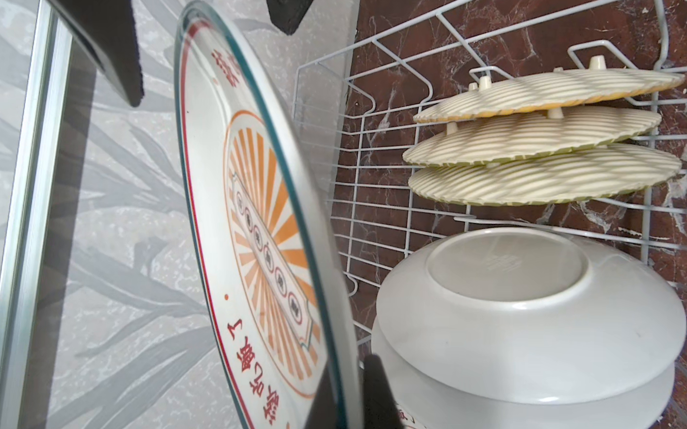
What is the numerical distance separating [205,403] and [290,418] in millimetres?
471

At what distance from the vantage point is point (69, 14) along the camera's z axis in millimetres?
74

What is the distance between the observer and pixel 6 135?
1.184 feet

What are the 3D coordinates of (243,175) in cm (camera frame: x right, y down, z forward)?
(-4.5, -1.7, 15.0)

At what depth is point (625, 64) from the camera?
267mm

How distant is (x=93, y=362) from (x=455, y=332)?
46.6 centimetres

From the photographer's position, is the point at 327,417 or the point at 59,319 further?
the point at 59,319

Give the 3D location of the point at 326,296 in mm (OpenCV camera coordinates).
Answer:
(-3, 15, 66)

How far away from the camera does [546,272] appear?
0.716 feet

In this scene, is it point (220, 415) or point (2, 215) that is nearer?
point (2, 215)

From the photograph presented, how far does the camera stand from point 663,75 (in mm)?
175

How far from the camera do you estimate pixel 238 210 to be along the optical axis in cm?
16.7

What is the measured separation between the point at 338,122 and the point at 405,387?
46.7cm

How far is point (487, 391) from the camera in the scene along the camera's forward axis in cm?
17.6

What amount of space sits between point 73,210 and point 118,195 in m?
0.046

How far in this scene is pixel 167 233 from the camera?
472 mm

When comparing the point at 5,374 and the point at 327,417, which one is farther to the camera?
the point at 5,374
